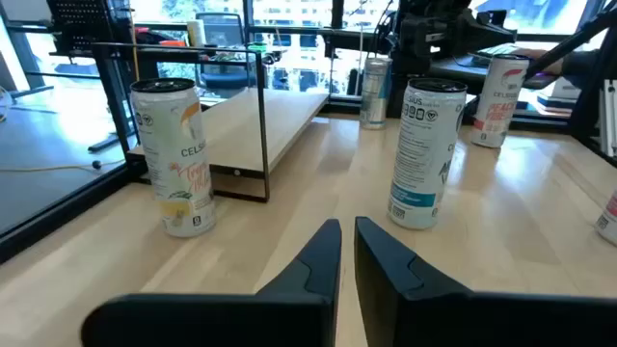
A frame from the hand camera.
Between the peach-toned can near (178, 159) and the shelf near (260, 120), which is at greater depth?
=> the shelf
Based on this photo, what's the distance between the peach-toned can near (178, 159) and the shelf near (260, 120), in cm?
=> 9.8 cm
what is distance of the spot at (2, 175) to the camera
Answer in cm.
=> 219.9 cm
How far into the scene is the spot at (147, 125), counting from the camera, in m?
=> 0.267 m
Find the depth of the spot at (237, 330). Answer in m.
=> 0.036 m
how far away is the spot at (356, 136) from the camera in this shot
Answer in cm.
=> 59.6 cm
